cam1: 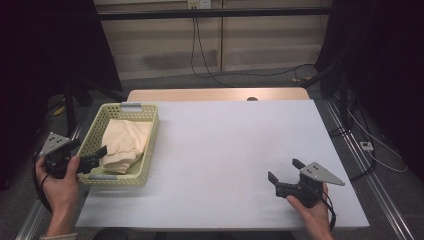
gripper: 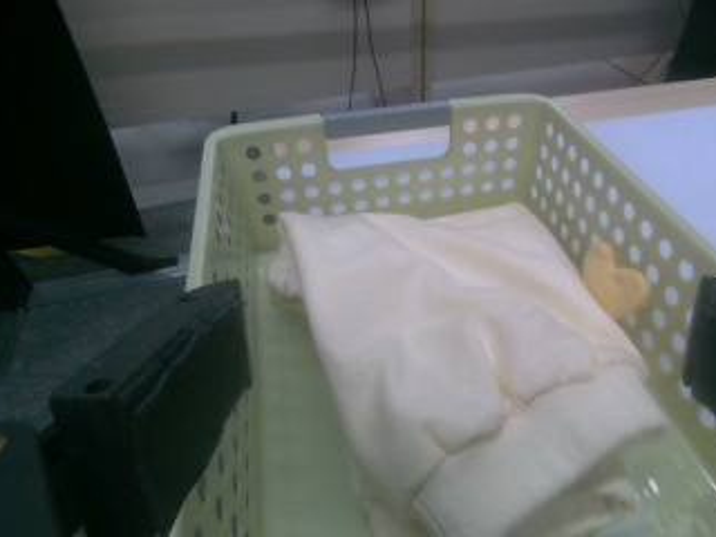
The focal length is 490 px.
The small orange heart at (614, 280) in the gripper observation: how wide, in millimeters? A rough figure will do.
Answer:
approx. 21mm
